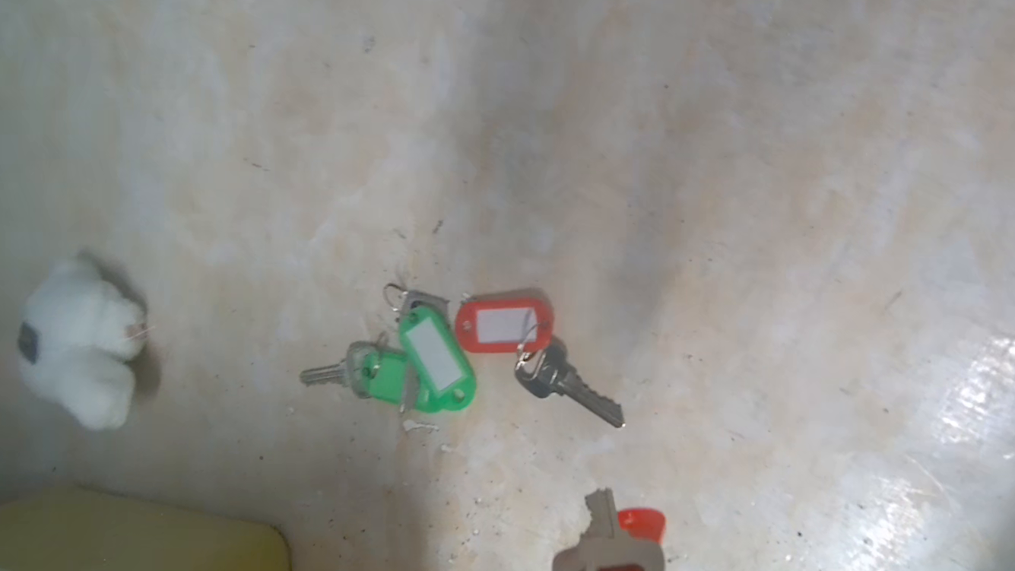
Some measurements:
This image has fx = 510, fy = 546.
foreground pick, the beige marbled worktop vs the white plush toy - The beige marbled worktop
the white plush toy estimated length - 7.7 cm
real distance the beige marbled worktop seen at (851, 207) to the white plush toy seen at (84, 357) - 37.5 cm
